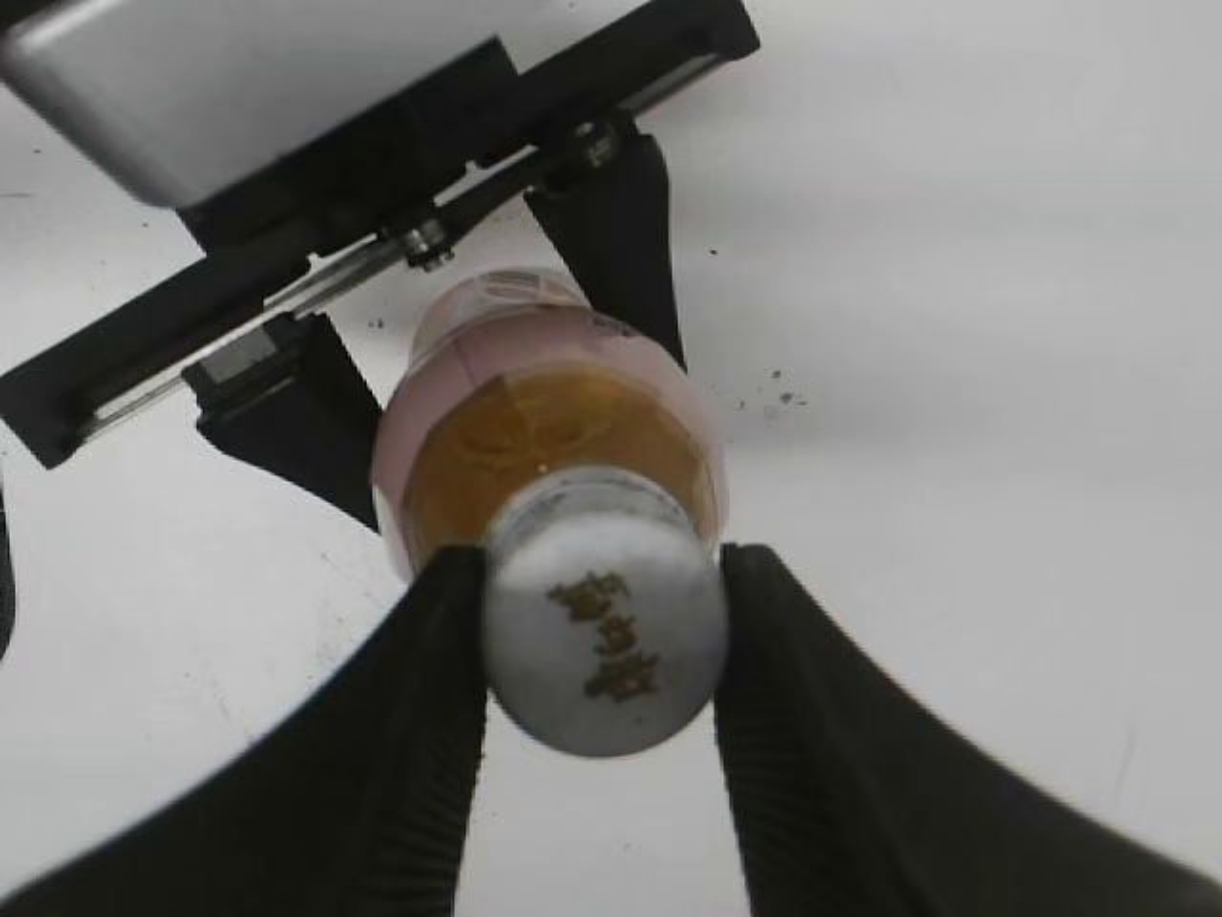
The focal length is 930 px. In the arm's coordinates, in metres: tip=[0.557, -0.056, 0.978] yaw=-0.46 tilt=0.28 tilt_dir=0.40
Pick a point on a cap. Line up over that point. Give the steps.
Cap: at (606, 633)
Where the gripper would land: (606, 620)
Error right in the image ≈ -0.004 m
Error up in the image ≈ 0.008 m
Image right, in the arm's axes = (cos(yaw), sin(yaw)) = (cos(-0.46), sin(-0.46)) = (0.896, -0.444)
Image up, in the arm's axes = (-sin(yaw), cos(yaw)) = (0.444, 0.896)
Move = error right × image right + error up × image up = -0.004 × (0.896, -0.444) + 0.008 × (0.444, 0.896) = (0.000, 0.009) m
Target = tip + move = (0.557, -0.056) + (0.000, 0.009) = (0.557, -0.047) m
Distance to move = √(0.000² + 0.009²) = 0.009 m
Lined up before moving (within 0.02 m)? 0.009 < 0.02, so yes
